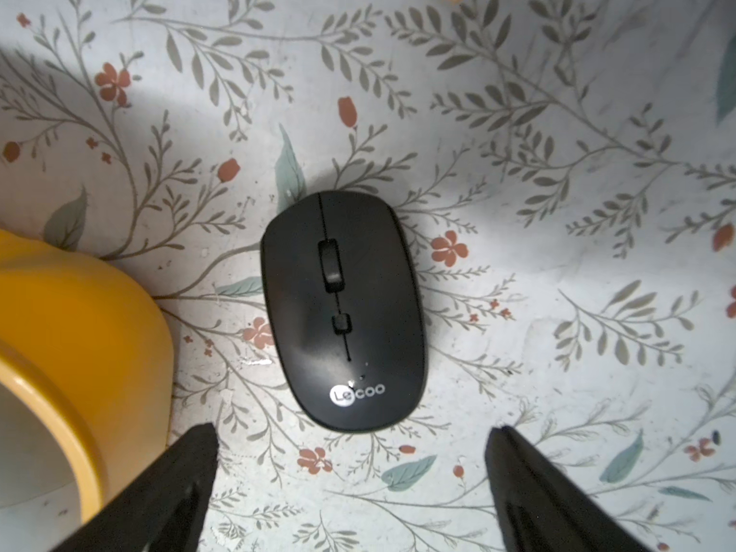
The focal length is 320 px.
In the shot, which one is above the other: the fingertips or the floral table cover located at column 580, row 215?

the floral table cover located at column 580, row 215

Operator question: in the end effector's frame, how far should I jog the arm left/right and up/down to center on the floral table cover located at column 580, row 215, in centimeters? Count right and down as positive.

9.1, -4.3

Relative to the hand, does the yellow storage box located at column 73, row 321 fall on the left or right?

left

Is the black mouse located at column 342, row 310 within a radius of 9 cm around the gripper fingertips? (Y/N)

Y

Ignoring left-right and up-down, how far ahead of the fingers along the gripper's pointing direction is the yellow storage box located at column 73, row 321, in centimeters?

2.2

